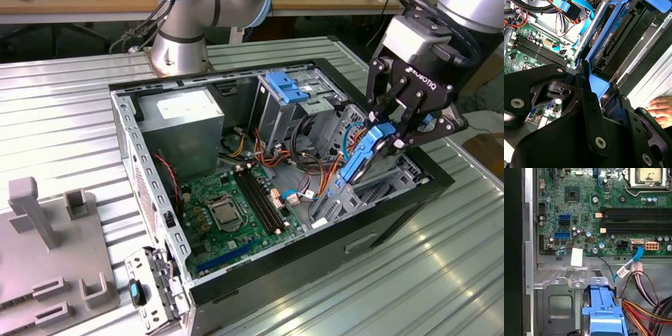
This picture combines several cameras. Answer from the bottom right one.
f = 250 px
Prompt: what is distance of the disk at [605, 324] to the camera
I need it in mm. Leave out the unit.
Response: 134

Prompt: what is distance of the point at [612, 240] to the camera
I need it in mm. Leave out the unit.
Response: 361

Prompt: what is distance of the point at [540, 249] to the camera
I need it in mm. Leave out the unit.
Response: 360

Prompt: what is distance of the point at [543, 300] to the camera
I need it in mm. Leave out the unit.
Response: 378

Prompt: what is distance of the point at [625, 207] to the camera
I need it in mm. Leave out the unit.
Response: 357

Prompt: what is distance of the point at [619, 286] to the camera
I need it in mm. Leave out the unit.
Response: 373

